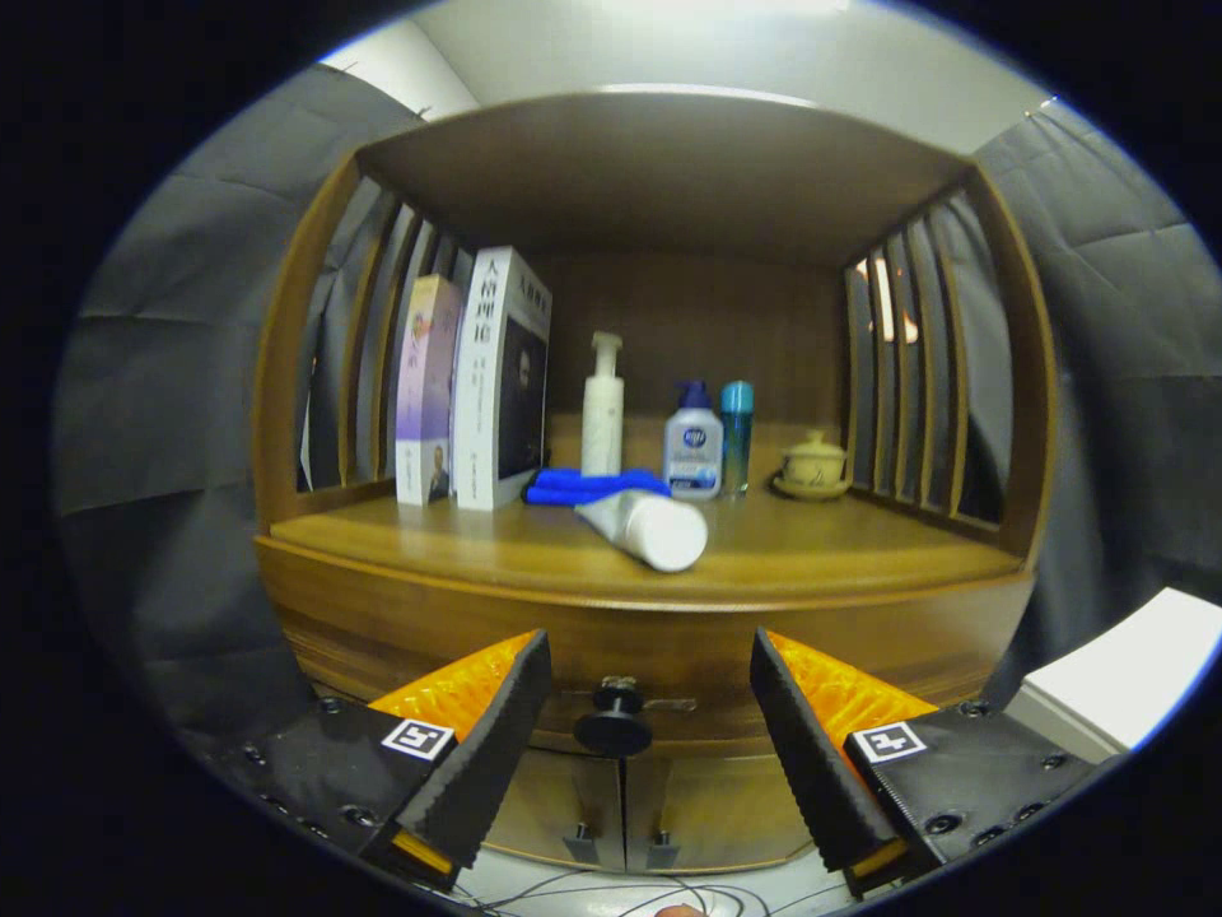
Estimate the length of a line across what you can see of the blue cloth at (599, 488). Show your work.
Physical size ~ 13.3 cm
Opposite edges: (527, 486), (671, 490)
Size in the image = sqrt((671 - 527)**2 + (490 - 486)**2) = 144 px
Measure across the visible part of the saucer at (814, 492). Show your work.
Physical size ~ 8.2 cm
Opposite edges: (772, 484), (845, 492)
Size in the image = sqrt((845 - 772)**2 + (492 - 484)**2) = 73 px
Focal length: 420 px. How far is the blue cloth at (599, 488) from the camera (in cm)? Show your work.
Distance = focal length * physical size / size in the image = 420 * 13.3 / 144 = 38.8 cm
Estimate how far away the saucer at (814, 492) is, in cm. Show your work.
Distance = focal length * physical size / size in the image = 420 * 8.2 / 73 = 47.2 cm
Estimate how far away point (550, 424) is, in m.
0.527
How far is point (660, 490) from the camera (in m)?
0.384
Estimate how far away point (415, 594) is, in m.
0.180
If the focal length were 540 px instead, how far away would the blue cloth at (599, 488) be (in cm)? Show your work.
Distance = focal length * physical size / size in the image = 540 * 13.3 / 144 = 49.9 cm
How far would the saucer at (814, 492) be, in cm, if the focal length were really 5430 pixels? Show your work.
Distance = focal length * physical size / size in the image = 5430 * 8.2 / 73 = 609.9 cm
